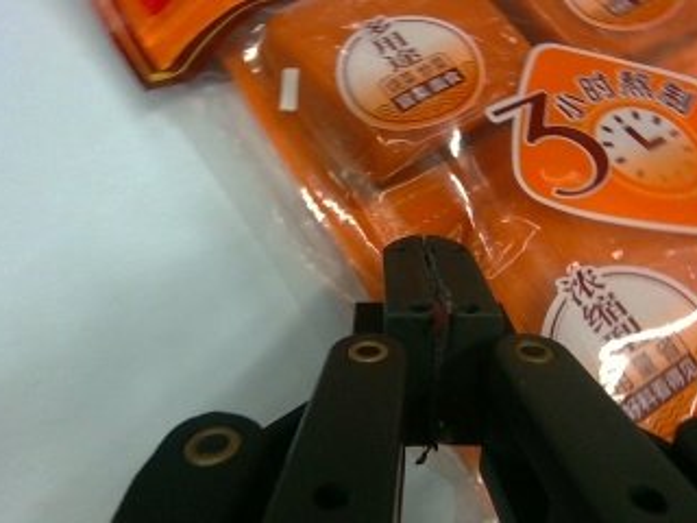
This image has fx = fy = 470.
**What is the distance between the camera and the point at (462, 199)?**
94 mm

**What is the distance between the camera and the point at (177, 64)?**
132 mm

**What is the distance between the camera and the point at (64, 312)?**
120 mm

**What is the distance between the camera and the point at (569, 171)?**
92 mm

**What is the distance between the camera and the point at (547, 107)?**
97 mm

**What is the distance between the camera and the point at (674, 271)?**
85 mm

